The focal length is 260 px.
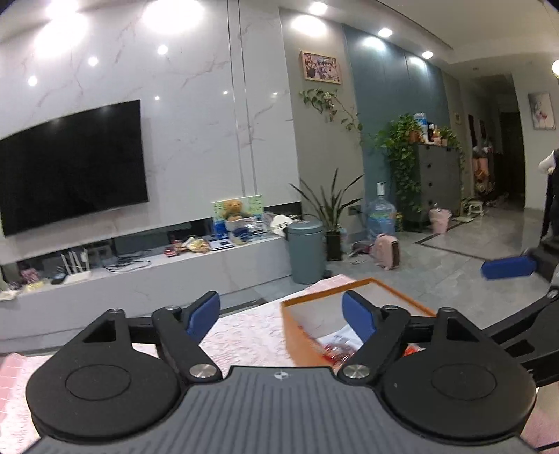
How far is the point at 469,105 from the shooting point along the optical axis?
320.8 cm

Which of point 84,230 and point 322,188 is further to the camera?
point 322,188

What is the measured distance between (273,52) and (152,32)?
0.978 m

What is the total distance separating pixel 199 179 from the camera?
1.707 meters

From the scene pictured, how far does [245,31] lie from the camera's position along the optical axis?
5.219ft

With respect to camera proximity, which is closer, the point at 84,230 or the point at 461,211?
the point at 84,230

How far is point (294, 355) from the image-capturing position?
41.4 centimetres

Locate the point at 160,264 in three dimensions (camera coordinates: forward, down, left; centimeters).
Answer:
(145.3, 18.3, 72.3)

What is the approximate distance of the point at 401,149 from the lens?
2.299 m

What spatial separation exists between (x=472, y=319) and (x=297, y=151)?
5.597 feet

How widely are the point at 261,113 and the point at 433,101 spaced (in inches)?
100.82

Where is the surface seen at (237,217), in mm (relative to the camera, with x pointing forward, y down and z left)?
(1777, -119, 294)

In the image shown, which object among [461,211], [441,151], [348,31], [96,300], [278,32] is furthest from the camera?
[461,211]

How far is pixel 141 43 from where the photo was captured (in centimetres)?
127.1

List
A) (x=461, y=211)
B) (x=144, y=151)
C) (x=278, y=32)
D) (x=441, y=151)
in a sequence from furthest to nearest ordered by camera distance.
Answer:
1. (x=461, y=211)
2. (x=441, y=151)
3. (x=278, y=32)
4. (x=144, y=151)

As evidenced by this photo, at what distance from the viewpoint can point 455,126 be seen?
3.050 m

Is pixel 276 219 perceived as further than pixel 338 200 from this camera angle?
No

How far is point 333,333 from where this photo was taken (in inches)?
20.72

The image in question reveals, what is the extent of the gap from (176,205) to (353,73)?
79.86 inches

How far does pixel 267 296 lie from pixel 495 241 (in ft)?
7.038

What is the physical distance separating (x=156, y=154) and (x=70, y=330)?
132.4 cm

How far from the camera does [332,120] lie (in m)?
2.114

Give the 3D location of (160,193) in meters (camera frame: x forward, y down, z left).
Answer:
(1.603, -0.270, 0.800)
